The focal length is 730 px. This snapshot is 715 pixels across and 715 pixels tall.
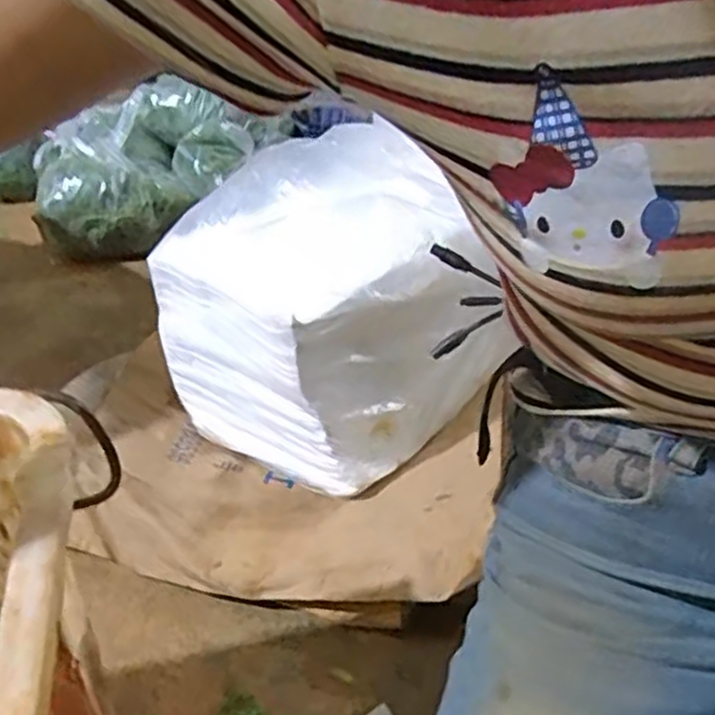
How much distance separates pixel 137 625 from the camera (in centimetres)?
78.9

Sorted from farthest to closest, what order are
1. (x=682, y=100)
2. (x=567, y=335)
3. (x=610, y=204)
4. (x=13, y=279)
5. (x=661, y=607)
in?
(x=13, y=279), (x=661, y=607), (x=567, y=335), (x=610, y=204), (x=682, y=100)

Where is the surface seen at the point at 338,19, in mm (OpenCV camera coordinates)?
(-6, -101, 218)

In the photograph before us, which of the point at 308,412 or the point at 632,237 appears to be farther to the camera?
the point at 308,412

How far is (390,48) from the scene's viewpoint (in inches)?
8.60

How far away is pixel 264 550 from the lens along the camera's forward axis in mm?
812

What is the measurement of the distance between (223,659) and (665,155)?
68.7 centimetres

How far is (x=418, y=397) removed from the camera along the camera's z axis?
0.959 m

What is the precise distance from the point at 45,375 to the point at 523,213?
3.758 feet

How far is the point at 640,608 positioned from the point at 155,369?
0.810 meters

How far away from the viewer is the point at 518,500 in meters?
0.477

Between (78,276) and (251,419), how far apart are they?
0.767 metres

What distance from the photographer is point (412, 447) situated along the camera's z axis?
96.0cm

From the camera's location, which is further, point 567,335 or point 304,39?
point 567,335

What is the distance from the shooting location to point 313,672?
0.721m

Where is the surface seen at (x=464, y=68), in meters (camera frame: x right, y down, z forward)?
(0.031, -0.084, 0.214)

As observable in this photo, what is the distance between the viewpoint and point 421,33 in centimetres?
21.1

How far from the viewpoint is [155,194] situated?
59.64 inches

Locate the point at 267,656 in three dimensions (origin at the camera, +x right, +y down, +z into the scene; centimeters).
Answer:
(-9.1, 30.3, 74.2)

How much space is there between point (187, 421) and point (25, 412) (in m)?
0.535

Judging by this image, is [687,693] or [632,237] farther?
[687,693]

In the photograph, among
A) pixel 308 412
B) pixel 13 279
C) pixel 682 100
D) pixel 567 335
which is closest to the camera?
pixel 682 100

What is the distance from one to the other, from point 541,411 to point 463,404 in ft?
2.104
